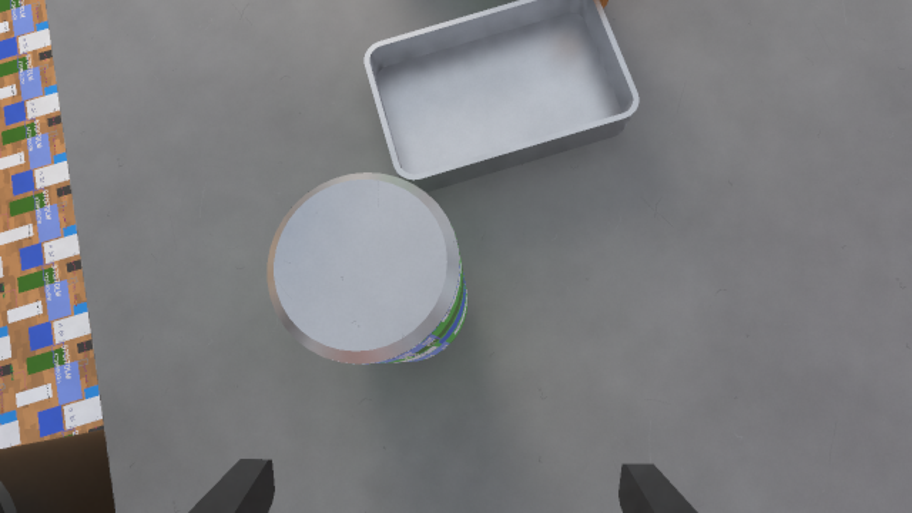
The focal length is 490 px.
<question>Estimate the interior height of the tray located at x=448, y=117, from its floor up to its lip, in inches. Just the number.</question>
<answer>0.8</answer>
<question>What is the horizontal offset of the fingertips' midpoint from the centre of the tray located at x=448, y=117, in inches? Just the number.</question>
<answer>7.1</answer>
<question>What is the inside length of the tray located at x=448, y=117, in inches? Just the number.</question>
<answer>5.4</answer>
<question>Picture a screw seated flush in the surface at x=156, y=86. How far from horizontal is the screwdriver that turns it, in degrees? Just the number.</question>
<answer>90</answer>
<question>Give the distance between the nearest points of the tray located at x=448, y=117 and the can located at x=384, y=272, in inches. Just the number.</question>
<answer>1.3</answer>
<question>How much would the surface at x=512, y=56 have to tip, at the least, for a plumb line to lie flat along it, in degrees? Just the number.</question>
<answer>90</answer>
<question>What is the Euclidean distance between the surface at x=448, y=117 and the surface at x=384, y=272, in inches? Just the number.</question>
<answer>6.6</answer>
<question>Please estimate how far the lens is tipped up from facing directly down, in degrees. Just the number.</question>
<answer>12</answer>
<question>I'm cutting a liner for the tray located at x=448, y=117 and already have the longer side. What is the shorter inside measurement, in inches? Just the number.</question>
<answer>3.3</answer>
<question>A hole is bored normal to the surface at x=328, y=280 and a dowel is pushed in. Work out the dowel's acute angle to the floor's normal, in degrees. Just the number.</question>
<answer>0</answer>
